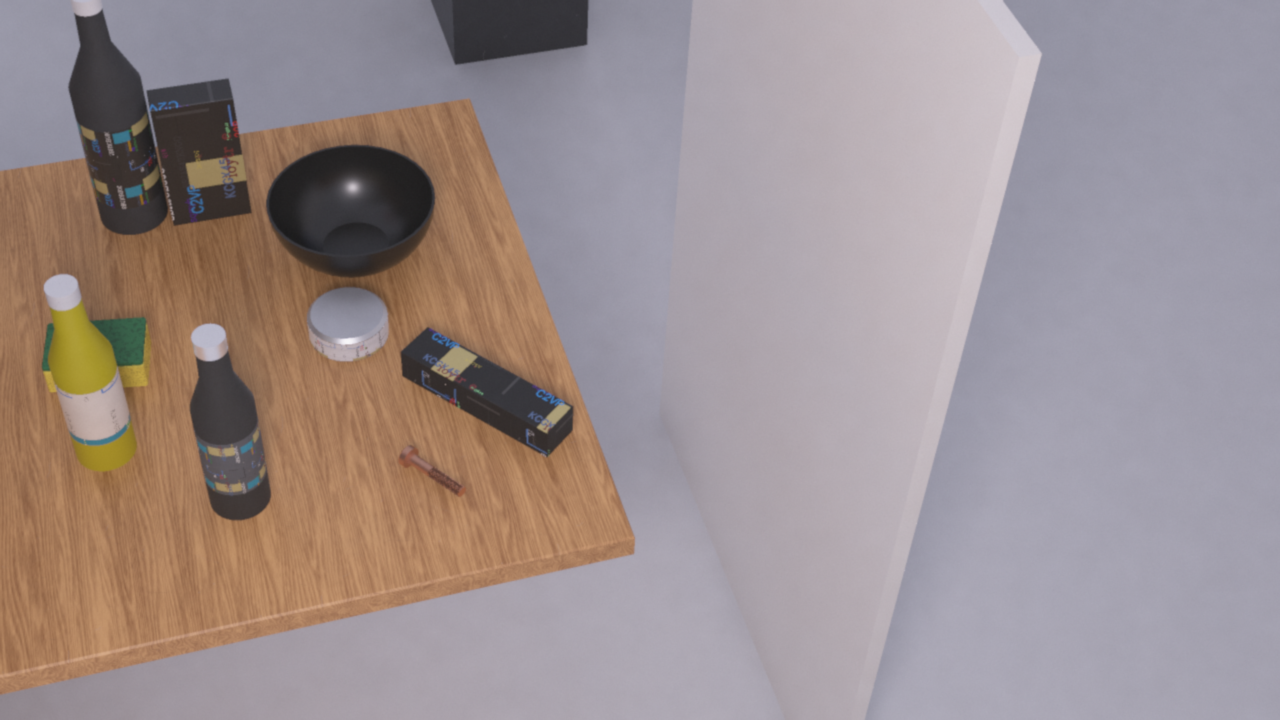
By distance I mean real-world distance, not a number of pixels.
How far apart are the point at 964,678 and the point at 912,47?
3.793 feet

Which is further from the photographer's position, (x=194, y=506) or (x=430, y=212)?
(x=430, y=212)

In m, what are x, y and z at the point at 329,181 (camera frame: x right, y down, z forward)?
(-0.356, -0.205, 1.981)

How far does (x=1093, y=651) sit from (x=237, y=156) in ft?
4.536

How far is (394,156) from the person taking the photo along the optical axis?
1966 mm

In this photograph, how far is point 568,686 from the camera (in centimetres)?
238.9

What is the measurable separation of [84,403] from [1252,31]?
2668 mm

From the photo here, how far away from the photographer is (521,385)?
177.6 centimetres

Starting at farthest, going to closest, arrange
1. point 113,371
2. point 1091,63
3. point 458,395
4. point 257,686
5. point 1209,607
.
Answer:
point 1091,63, point 1209,607, point 257,686, point 458,395, point 113,371

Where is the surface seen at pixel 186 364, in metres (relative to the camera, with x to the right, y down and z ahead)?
(-0.480, 0.005, 1.828)

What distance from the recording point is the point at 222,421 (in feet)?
5.208

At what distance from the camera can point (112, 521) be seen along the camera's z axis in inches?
66.30

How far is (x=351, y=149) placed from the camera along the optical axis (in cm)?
197.0

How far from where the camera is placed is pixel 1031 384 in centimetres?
281.7

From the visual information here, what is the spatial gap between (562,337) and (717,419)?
502 millimetres

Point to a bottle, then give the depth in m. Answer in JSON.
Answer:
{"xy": [87, 381], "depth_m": 1.631}

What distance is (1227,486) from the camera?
2.688 meters

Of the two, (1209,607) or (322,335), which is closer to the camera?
(322,335)
